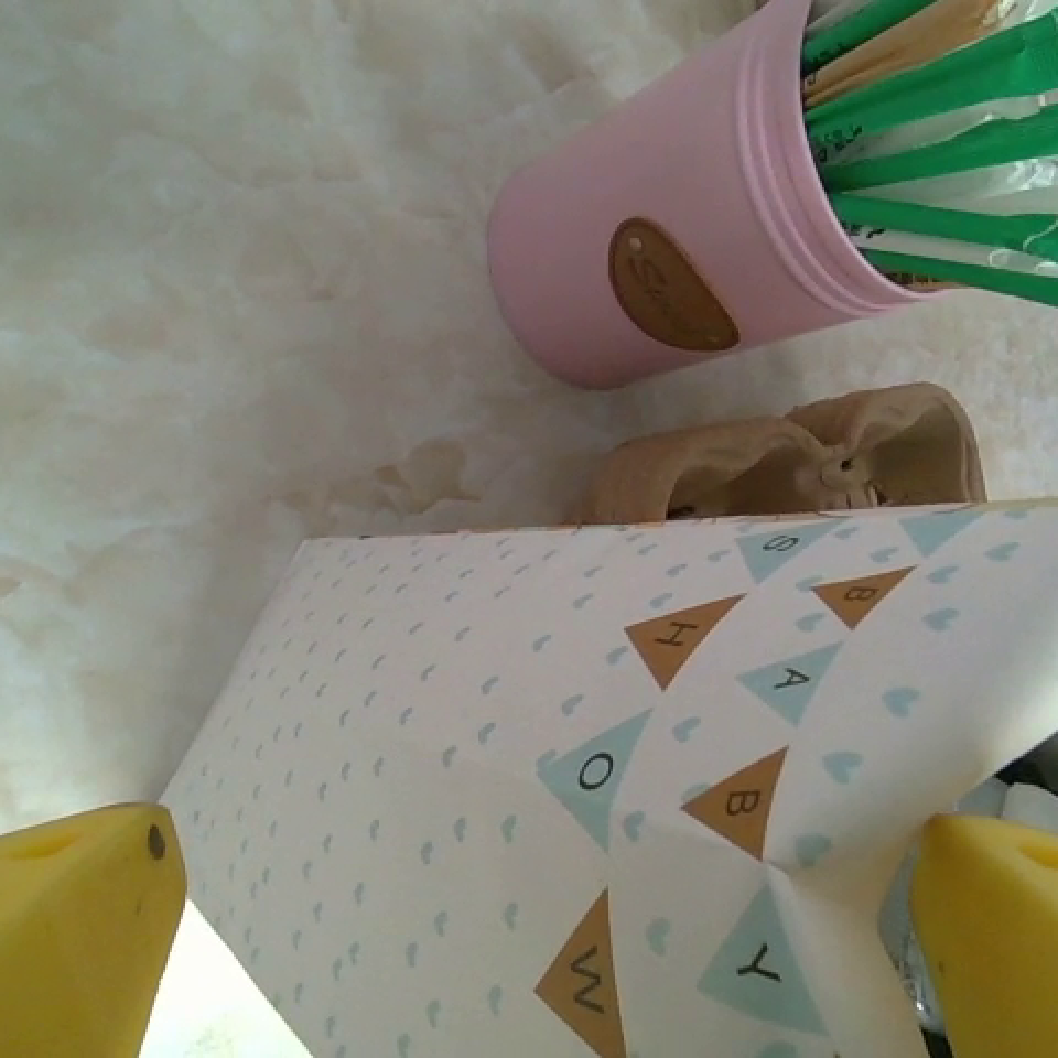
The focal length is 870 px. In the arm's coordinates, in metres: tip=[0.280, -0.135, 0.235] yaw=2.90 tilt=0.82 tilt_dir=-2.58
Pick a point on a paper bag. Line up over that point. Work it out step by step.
Paper bag: pixel (558, 792)
Spot straight below the gripper: (126, 698)
Gap right in the picture ≈ 0.024 m
Gap up in the picture ≈ 0.000 m
Picture right, in the arm's axes = (cos(yaw), sin(yaw)) = (cos(2.90), sin(2.90)) = (-0.971, 0.239)
Picture up, in the arm's axes = (-sin(yaw), cos(yaw)) = (-0.239, -0.971)
Move = gap right · picture right + gap up · picture up = 0.024 · (-0.971, 0.239) + 0.000 · (-0.239, -0.971) = (-0.023, 0.006) m
Goal = tip + move = (0.280, -0.135) + (-0.023, 0.006) = (0.257, -0.129) m
Length of the move = √((-0.023)² + 0.006²) = 0.024 m
Lined up before moving (within 0.02 m)? 0.024 ≥ 0.02, so no
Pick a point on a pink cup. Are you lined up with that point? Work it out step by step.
Pink cup: pixel (671, 241)
Spot straight below the gripper: (126, 698)
Gap right in the picture ≈ 0.134 m
Gap up in the picture ≈ 0.146 m
Picture right, in the arm's axes = (cos(yaw), sin(yaw)) = (cos(2.90), sin(2.90)) = (-0.971, 0.239)
Picture up, in the arm's axes = (-sin(yaw), cos(yaw)) = (-0.239, -0.971)
Move = gap right · picture right + gap up · picture up = 0.134 · (-0.971, 0.239) + 0.146 · (-0.239, -0.971) = (-0.165, -0.110) m
Goal = tip + move = (0.280, -0.135) + (-0.165, -0.110) = (0.115, -0.245) m
Length of the move = √((-0.165)² + (-0.110)²) = 0.198 m
Lined up (within 0.02 m)? 0.198 ≥ 0.02, so no
